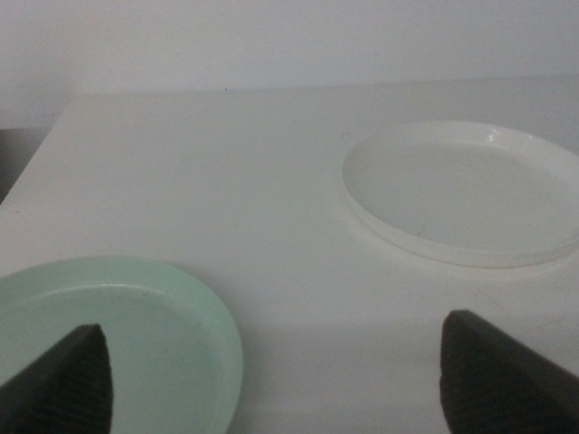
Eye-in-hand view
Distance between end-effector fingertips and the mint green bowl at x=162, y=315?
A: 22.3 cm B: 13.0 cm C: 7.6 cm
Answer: A
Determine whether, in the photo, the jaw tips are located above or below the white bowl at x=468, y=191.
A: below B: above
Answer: A
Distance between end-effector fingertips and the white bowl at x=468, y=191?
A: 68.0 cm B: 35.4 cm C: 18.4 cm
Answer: B
